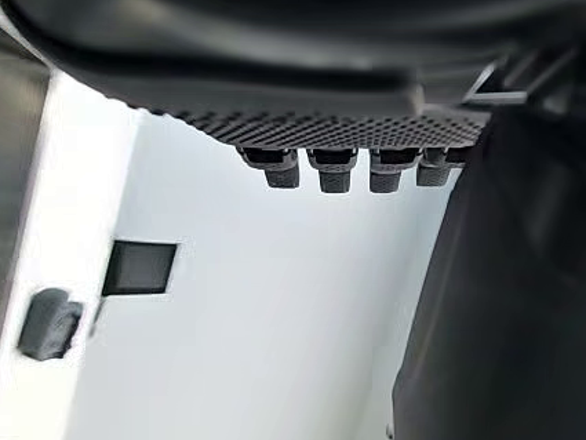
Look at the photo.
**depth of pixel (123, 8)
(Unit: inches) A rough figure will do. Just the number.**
2

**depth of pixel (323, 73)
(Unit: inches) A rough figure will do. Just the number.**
2

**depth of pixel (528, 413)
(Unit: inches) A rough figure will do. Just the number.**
2

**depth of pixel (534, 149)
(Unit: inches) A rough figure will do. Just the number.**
2

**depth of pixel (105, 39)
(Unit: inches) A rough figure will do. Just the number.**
2

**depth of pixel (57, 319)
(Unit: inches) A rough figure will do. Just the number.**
22

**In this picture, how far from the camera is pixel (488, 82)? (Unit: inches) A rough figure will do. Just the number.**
2

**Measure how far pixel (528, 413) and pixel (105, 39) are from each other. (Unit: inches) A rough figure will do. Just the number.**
3

